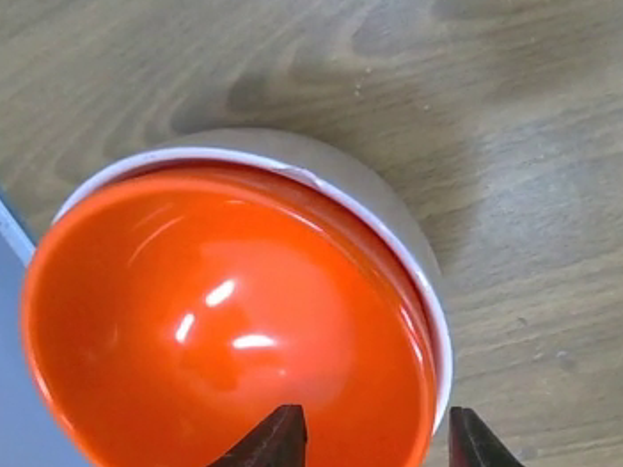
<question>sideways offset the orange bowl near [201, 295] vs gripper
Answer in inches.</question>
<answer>About 2.2 in left, I think.</answer>
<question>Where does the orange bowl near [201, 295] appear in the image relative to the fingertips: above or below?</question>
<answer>The orange bowl near [201, 295] appears above the fingertips in the image.</answer>
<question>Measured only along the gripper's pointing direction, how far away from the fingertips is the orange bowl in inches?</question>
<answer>2.4 in in the pointing direction.</answer>
